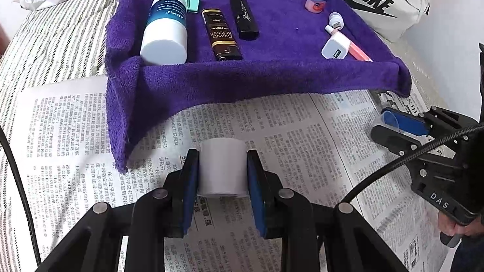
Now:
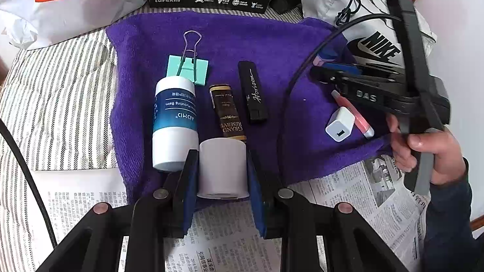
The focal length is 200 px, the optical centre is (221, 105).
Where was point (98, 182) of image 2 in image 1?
[86, 86]
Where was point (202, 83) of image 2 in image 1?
[195, 10]
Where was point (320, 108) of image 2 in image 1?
[314, 37]
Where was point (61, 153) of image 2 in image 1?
[57, 72]
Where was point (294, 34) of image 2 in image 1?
out of view
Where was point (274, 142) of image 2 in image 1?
[267, 54]
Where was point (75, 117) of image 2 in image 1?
[76, 44]
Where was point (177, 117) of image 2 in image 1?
[167, 13]
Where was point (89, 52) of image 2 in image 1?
[94, 2]
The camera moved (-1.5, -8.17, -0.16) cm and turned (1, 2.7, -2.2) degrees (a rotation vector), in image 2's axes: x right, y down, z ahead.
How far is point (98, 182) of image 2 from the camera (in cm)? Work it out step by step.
Match in image 1: (86, 86)
Lens distortion: too large to triangulate
Depth by eye ~ 13.5 cm
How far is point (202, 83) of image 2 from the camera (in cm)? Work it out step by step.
Match in image 1: (195, 10)
Lens distortion: too large to triangulate
Depth by eye ~ 20.7 cm
